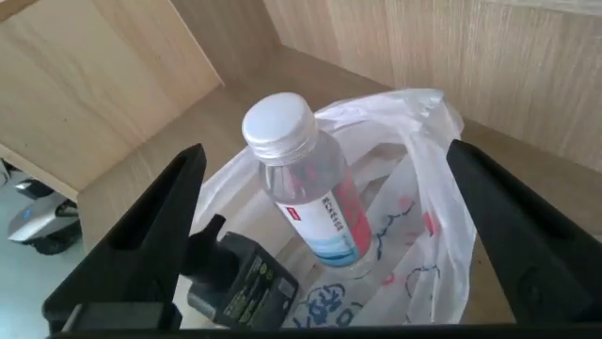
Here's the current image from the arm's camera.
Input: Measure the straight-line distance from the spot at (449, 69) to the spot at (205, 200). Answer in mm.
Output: Roughly 296 millimeters in a straight line.
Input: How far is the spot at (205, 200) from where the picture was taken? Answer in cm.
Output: About 31.3 centimeters from the camera.
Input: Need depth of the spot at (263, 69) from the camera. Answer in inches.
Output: Close to 23.2 inches.
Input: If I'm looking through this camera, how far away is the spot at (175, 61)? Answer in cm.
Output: About 53.0 centimeters from the camera.
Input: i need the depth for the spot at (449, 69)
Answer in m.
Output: Around 0.336 meters.
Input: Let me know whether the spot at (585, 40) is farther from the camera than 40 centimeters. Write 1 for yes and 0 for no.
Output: 0
